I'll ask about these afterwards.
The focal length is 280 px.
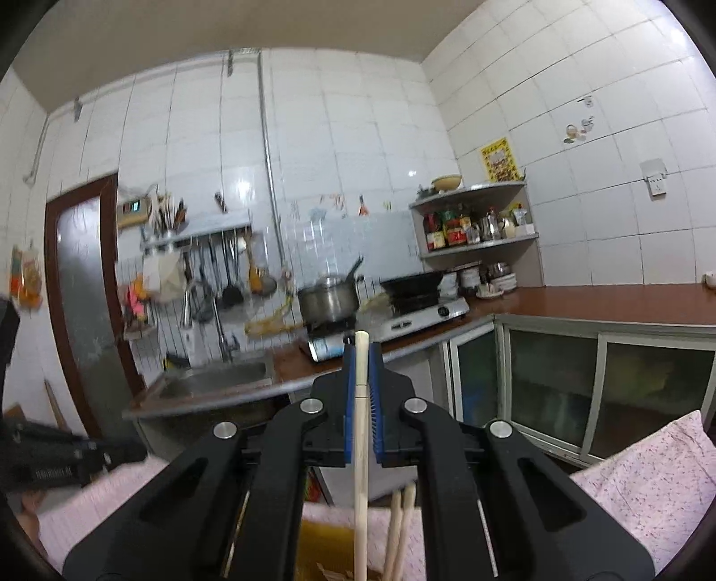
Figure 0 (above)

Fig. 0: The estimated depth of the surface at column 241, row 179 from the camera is 131.7 cm.
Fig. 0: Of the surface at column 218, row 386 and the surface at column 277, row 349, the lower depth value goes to the surface at column 218, row 386.
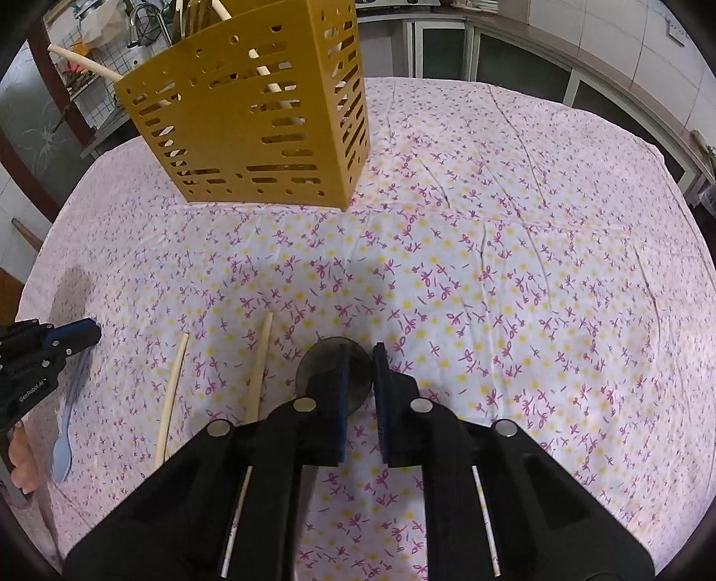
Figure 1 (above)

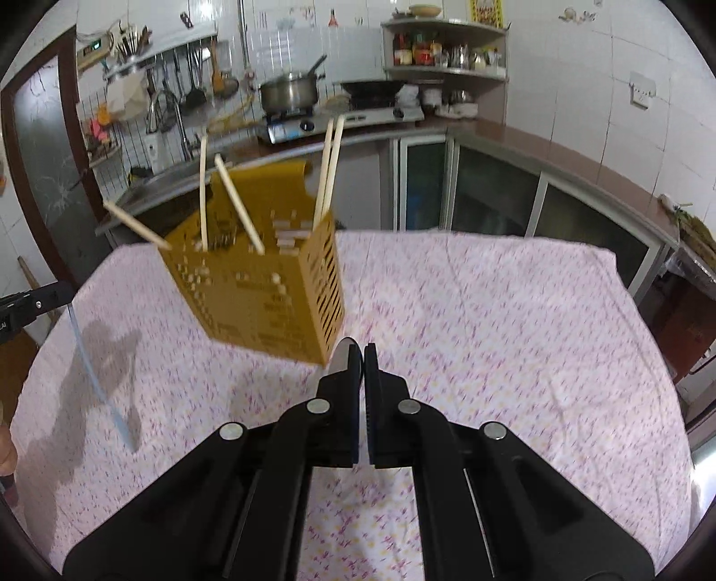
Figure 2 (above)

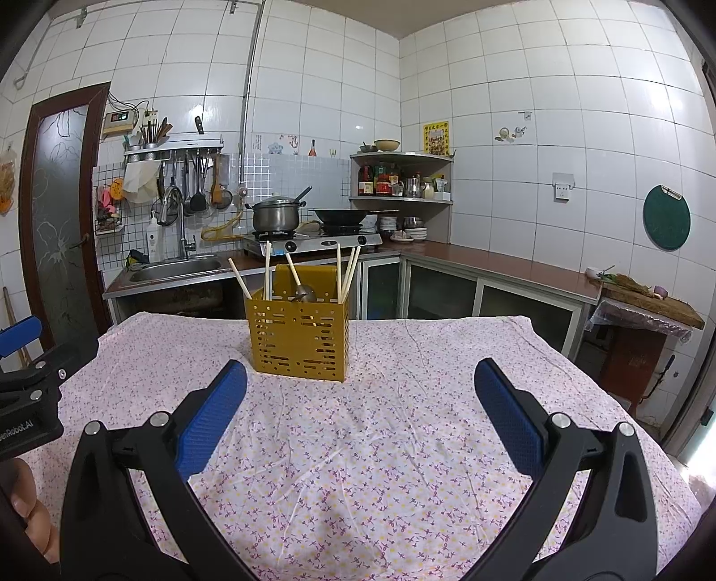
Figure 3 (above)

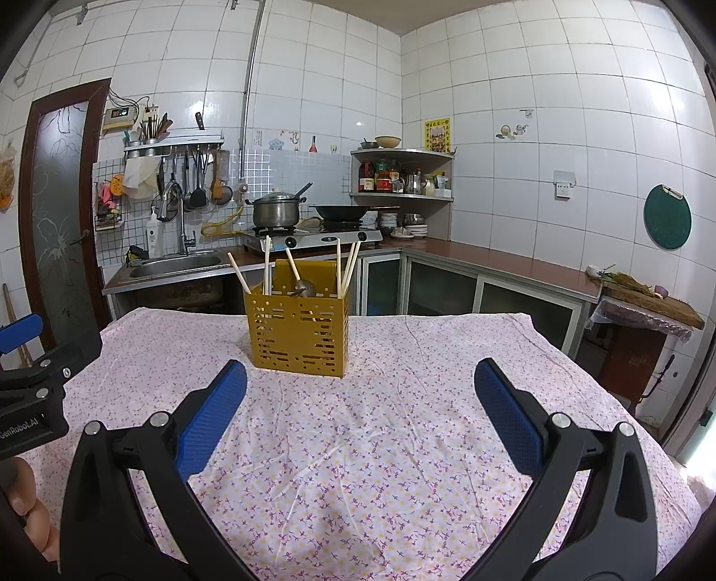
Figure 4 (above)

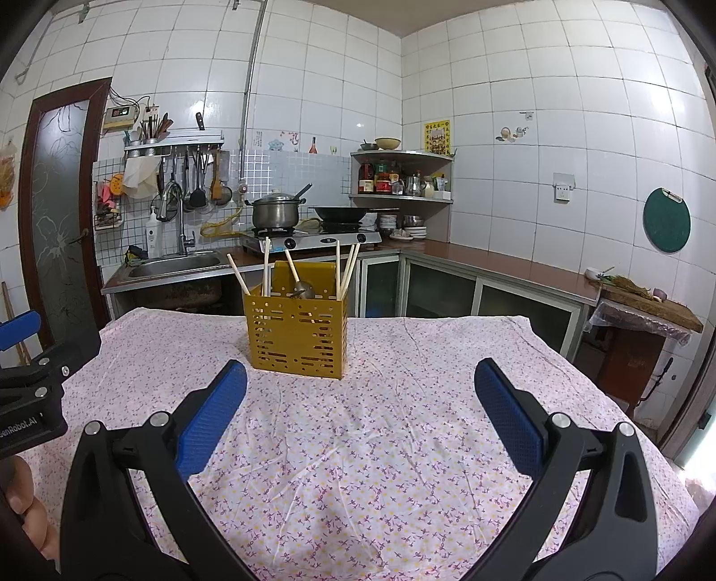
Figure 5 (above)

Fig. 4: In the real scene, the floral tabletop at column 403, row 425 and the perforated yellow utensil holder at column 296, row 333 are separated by 20.2 cm, point to point.
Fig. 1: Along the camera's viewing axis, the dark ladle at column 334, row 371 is 9.8 cm out.
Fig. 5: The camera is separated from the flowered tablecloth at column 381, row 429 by 31.1 cm.
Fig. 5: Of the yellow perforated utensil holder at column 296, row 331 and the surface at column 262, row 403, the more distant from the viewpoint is the yellow perforated utensil holder at column 296, row 331.
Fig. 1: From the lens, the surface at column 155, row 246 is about 18.0 cm away.
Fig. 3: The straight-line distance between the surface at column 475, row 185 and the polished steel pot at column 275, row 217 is 133.5 cm.
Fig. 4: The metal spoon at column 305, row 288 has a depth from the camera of 44.0 cm.
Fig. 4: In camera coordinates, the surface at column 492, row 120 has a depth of 146.1 cm.
